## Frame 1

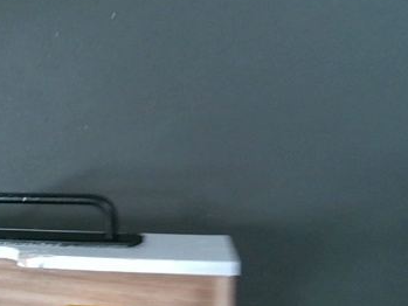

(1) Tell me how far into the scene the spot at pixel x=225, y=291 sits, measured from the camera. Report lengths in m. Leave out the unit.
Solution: 0.297
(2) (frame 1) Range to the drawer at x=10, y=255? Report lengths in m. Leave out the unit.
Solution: 0.291
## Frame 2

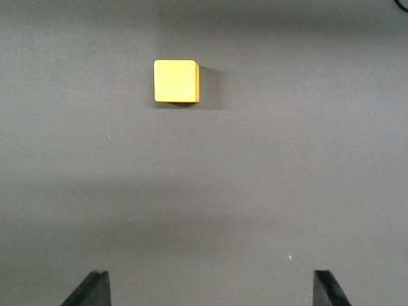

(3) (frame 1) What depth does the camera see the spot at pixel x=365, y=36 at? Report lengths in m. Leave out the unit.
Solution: 0.453
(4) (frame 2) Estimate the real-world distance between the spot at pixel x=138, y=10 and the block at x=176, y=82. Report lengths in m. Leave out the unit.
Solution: 0.125
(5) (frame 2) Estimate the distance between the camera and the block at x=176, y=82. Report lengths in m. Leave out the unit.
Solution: 0.425
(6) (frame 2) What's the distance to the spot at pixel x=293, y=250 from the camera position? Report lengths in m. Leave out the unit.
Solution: 0.494
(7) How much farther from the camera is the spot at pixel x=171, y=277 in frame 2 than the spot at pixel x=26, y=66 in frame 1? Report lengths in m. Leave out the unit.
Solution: 0.077
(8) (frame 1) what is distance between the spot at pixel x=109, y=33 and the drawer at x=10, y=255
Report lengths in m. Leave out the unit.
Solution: 0.244
